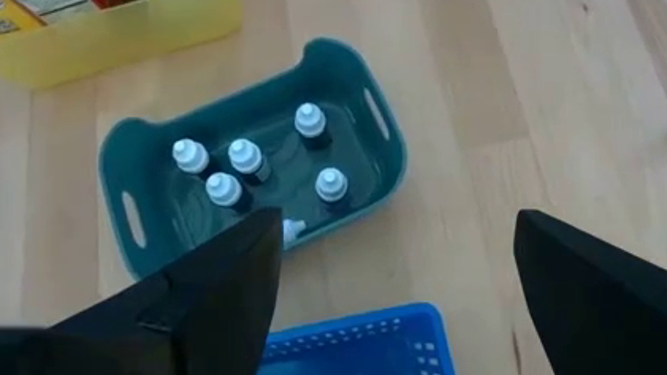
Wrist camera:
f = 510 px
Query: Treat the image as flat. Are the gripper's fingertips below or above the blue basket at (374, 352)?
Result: In the image, the gripper's fingertips are above the blue basket at (374, 352).
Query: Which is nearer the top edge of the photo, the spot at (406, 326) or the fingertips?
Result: The fingertips are nearer the top of the photo than the spot at (406, 326).
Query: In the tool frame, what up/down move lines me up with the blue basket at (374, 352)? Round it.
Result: In the gripper's frame, the vertical correction needed to align with the blue basket at (374, 352) is 16 cm down.
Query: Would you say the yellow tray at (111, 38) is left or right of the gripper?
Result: The yellow tray at (111, 38) lies to the gripper's left.
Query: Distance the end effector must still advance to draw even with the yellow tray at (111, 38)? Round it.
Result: Projected onto the approach axis, the distance from the fingertips to the yellow tray at (111, 38) comes to 23 cm.
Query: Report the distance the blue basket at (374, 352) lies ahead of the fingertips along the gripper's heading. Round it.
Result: The remaining forward travel before the fingers are even with the blue basket at (374, 352) is 13 cm.
